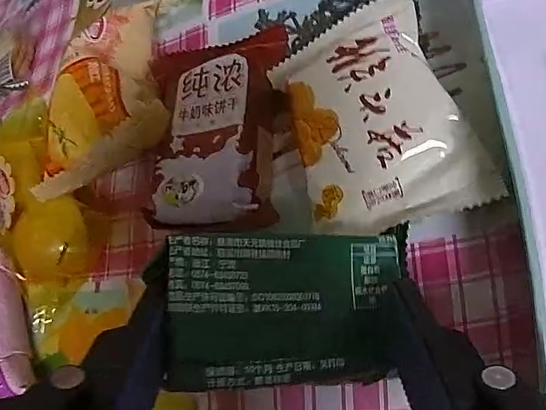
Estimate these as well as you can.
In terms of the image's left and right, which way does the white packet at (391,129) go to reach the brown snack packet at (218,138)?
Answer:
left
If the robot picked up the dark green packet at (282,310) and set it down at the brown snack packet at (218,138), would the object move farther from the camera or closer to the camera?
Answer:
farther
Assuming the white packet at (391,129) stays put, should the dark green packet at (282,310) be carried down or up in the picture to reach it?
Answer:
up
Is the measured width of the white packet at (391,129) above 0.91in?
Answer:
yes
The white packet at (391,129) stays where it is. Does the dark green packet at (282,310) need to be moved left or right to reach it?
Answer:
right
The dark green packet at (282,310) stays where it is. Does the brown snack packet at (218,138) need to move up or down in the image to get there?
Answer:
down
